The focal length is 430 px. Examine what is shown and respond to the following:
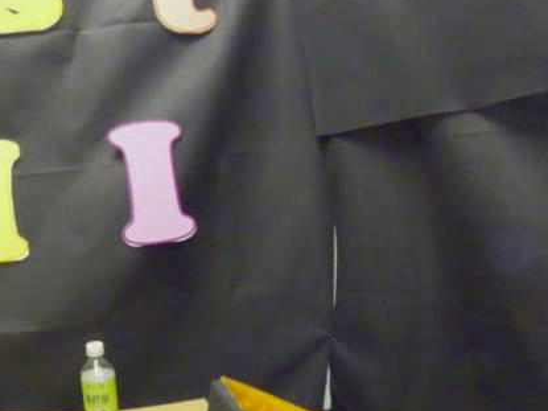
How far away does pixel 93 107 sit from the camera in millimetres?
843

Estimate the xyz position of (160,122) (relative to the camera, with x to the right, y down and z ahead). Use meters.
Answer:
(-0.236, -0.205, 0.888)

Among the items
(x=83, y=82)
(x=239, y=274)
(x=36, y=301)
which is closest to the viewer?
(x=36, y=301)

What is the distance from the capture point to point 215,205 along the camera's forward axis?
3.170 feet

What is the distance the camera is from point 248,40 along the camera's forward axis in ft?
3.328

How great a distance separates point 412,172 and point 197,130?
1.567 ft

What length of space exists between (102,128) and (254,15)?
0.536 m

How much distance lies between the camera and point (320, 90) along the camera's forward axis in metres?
1.049

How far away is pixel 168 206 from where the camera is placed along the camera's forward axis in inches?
34.59

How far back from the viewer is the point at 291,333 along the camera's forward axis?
1.044 metres

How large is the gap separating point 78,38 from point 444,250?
937mm

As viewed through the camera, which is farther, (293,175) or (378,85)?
(293,175)

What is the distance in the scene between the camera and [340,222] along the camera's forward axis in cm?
104.2

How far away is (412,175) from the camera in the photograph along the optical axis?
0.867 m

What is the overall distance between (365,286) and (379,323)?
102 mm

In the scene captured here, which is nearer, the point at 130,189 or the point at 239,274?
the point at 130,189

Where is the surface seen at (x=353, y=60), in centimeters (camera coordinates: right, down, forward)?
(21.5, -37.0, 95.0)

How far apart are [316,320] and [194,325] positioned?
12.64 inches

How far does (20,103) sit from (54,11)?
283 millimetres

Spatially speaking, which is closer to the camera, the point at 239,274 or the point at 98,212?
the point at 98,212

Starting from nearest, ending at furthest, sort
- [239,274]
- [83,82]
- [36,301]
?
[36,301]
[83,82]
[239,274]

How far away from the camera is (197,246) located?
0.938 metres

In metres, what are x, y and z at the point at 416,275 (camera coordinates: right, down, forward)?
(0.315, 0.154, 0.866)
